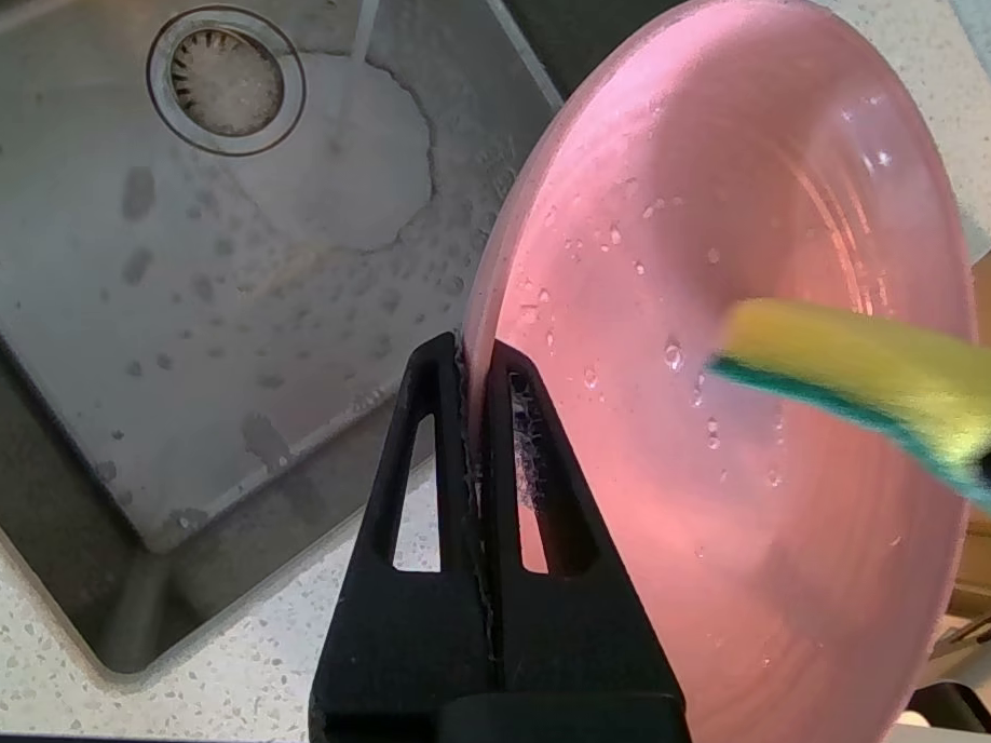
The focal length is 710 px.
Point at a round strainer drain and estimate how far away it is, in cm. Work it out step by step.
Location: (226, 78)
Edge pixels: (148, 81), (303, 81)
Apparent size = 303 - 148 = 155 px
True size ≈ 11.3 cm
Depth = focal length * true size / apparent size = 710 * 11.3 / 155 = 51.8 cm
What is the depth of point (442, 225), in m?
0.564
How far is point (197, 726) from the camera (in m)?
0.292
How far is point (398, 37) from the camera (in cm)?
56.5
